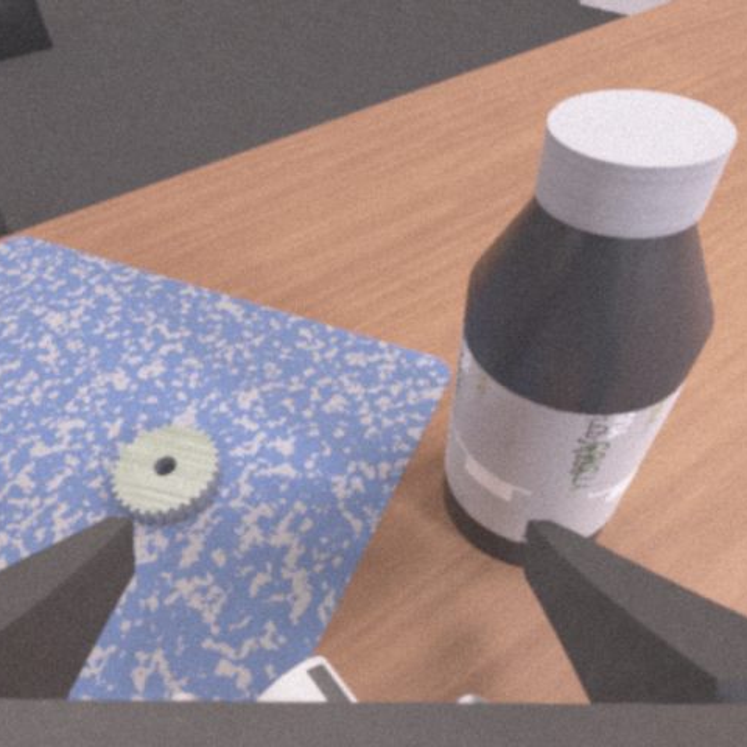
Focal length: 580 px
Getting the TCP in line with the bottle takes 4.7 centimetres to the right and 6.0 centimetres up.
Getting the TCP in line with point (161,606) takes 5.0 centimetres to the left and 2.9 centimetres down.
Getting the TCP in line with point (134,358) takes 8.3 centimetres to the left and 3.2 centimetres up.
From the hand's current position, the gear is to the left.
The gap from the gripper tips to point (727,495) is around 13.1 centimetres.
